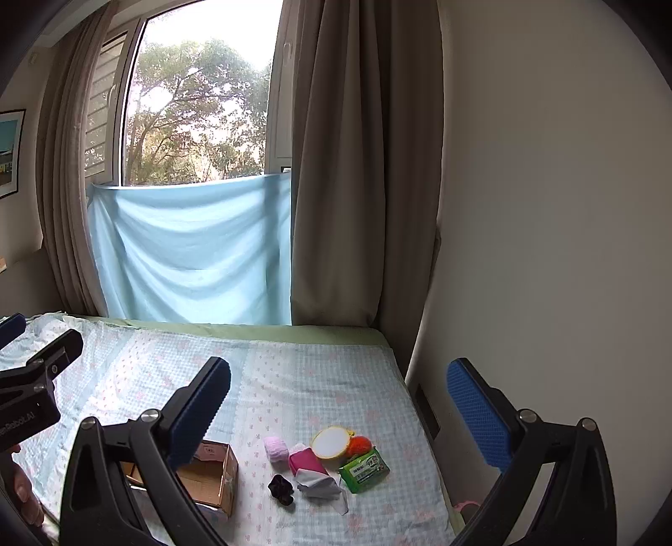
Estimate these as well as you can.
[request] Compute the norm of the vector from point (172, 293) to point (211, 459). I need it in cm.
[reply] 99 cm
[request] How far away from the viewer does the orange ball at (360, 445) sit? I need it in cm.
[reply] 54 cm
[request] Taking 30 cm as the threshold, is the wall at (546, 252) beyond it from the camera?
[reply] yes
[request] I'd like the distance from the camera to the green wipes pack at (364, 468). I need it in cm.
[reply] 50 cm
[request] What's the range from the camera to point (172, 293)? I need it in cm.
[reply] 119 cm
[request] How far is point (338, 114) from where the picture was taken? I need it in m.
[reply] 0.75 m
